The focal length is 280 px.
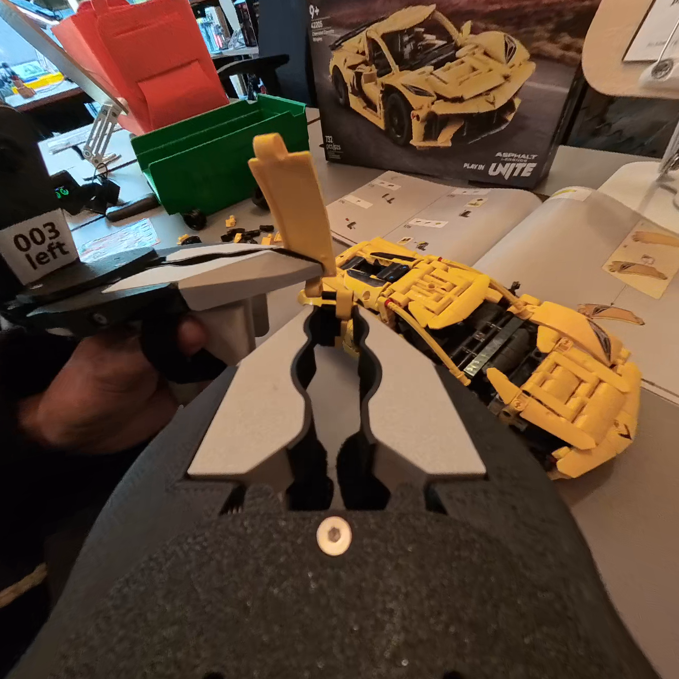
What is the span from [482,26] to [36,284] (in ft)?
1.613

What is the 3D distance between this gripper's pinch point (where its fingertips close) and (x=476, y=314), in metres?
0.134

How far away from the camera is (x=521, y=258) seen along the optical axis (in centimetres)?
27.2

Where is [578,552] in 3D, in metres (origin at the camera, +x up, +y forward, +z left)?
(-0.038, 0.051, -0.043)

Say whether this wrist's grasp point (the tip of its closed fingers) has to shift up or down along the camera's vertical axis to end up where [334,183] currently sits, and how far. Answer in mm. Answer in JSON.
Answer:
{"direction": "up", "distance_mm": 266}

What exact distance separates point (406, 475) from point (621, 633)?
3.7 cm

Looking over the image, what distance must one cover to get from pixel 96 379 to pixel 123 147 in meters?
1.136

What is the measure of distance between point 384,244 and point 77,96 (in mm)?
3019

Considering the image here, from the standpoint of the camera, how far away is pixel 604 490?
177mm

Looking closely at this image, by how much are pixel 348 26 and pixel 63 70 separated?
0.880 metres

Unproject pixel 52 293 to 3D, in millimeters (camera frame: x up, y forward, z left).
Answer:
(22, 135, 136)

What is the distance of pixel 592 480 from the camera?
182mm

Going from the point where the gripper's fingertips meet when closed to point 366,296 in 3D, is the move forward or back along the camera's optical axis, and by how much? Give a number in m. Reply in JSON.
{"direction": "forward", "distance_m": 0.090}

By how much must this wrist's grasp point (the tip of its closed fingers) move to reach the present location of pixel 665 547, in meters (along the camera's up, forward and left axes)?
(-0.130, 0.005, -0.181)

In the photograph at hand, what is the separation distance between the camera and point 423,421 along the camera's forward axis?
75 mm

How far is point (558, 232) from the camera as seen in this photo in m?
0.283

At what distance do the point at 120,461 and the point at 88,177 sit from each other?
94.7 centimetres

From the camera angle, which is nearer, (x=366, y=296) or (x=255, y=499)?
(x=255, y=499)

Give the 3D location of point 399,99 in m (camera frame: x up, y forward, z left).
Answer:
(0.356, 0.422, -0.089)

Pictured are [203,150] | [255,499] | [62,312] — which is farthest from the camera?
[203,150]

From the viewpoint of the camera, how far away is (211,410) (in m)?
0.079

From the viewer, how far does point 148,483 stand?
2.42 inches

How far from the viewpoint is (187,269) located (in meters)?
0.136

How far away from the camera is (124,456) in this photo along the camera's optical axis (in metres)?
0.224

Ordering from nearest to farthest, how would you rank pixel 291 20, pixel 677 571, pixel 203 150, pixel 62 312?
pixel 62 312 → pixel 677 571 → pixel 203 150 → pixel 291 20

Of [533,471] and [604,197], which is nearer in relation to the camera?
[533,471]

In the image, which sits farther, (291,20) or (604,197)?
(291,20)
